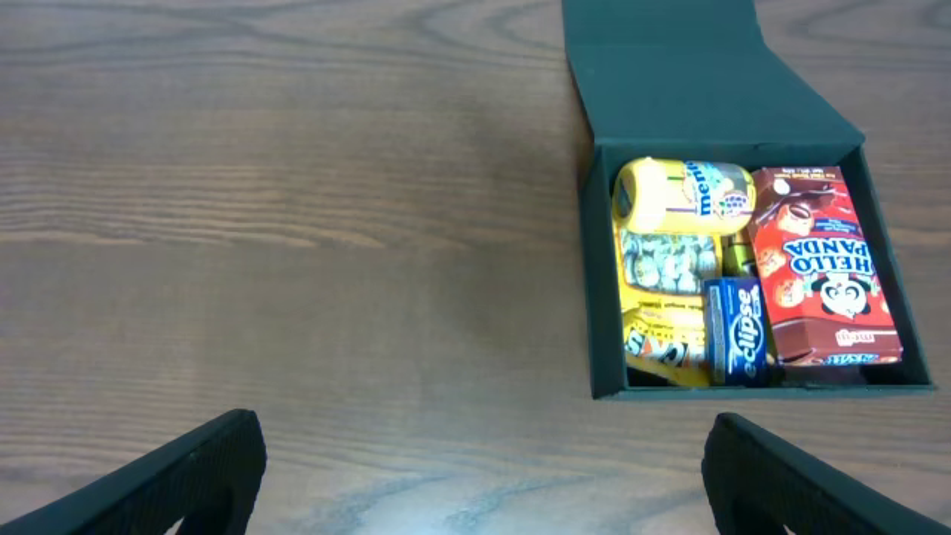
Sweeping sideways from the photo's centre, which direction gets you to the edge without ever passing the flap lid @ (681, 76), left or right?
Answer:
Left.
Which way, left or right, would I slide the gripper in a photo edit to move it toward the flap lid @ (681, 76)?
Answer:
Right.
